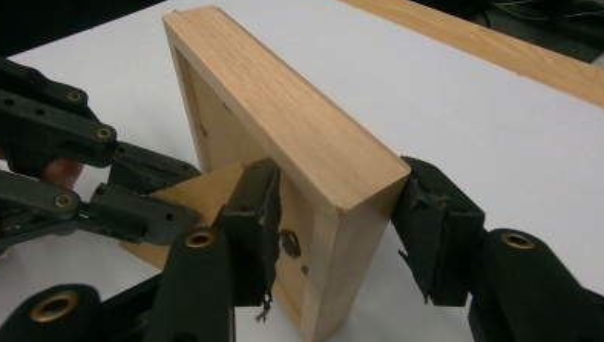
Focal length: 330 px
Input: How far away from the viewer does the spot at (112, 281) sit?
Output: 19.8cm
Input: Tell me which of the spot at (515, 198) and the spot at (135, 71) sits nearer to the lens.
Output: the spot at (515, 198)
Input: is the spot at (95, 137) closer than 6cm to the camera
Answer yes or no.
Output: no
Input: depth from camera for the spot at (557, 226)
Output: 20.4cm
